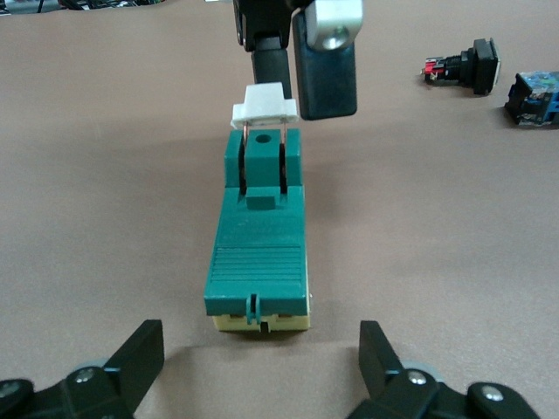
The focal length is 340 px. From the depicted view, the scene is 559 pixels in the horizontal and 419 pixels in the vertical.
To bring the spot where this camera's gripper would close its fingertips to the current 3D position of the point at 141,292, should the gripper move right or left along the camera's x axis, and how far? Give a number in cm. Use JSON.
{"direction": "left", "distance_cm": 6.3}

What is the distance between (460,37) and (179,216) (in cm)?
41.9

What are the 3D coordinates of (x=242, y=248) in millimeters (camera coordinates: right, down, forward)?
(-18, 16, 156)

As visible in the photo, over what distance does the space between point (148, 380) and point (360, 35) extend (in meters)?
0.46

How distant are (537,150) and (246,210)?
0.22m

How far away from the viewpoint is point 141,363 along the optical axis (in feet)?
0.42

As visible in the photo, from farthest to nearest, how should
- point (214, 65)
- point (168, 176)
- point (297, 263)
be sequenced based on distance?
1. point (214, 65)
2. point (168, 176)
3. point (297, 263)

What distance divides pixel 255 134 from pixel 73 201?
140 millimetres

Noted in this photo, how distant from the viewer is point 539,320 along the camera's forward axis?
0.15 m

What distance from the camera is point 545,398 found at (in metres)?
0.13

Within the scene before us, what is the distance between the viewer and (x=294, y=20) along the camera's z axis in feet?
0.49

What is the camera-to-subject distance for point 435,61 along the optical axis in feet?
1.07

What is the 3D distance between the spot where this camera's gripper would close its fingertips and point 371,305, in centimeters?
5.7

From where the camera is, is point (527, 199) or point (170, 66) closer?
point (527, 199)

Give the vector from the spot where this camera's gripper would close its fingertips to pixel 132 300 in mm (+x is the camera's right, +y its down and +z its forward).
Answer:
(-67, -17, 9)

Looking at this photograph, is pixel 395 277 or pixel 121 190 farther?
pixel 121 190

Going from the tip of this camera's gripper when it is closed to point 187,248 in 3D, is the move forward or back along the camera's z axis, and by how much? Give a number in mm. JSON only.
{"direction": "forward", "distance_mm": 32}

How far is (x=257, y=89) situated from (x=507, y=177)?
17.7cm

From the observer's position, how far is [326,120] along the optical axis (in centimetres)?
29.2

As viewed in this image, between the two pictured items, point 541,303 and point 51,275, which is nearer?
point 541,303

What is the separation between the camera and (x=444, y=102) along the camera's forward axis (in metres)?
0.30

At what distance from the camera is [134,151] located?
27.2 cm

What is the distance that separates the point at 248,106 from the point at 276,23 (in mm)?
51

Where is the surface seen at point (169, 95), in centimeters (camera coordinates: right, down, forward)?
(-11.4, -12.0, 34.2)

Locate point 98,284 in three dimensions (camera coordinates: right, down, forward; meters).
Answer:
(-0.099, 0.038, 0.181)

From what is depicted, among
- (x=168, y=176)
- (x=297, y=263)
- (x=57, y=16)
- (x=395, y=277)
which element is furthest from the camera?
(x=57, y=16)

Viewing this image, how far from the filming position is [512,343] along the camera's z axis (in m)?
0.15
